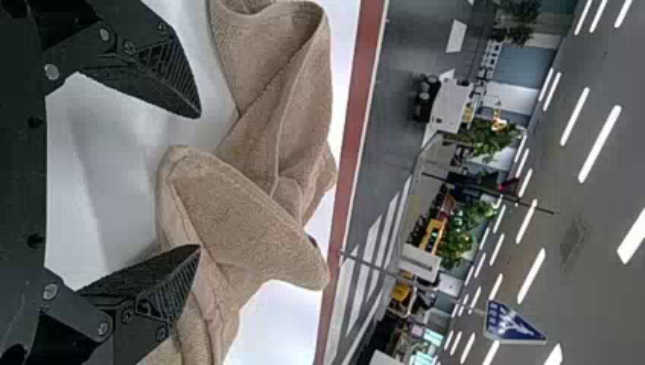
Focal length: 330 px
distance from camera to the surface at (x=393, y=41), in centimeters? 314.2 centimeters
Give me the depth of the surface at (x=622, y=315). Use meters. 3.067 meters
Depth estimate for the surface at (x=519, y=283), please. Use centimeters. 665.3 centimeters
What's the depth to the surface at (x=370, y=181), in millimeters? 3952 millimeters
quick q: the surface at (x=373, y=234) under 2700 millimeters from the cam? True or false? False
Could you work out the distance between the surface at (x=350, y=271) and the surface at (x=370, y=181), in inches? 52.2 inches
